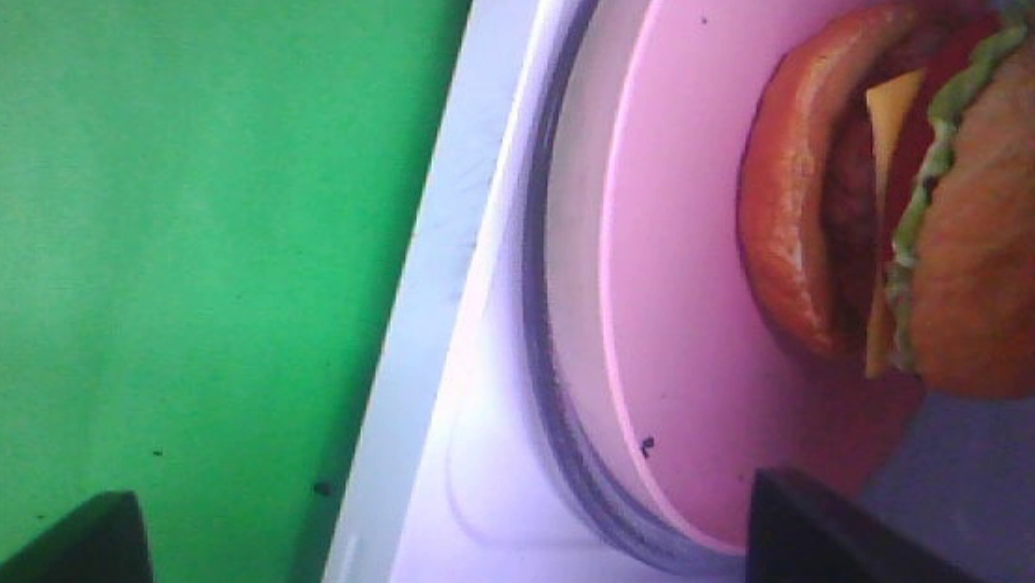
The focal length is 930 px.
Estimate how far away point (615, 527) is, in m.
0.28
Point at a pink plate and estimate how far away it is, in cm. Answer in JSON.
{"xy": [667, 354], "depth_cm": 27.5}
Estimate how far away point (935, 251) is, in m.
0.23
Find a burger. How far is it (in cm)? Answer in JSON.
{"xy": [888, 204], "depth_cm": 24.6}
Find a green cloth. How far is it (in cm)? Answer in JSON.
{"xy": [141, 113], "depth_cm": 22.7}
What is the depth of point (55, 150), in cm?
21.6
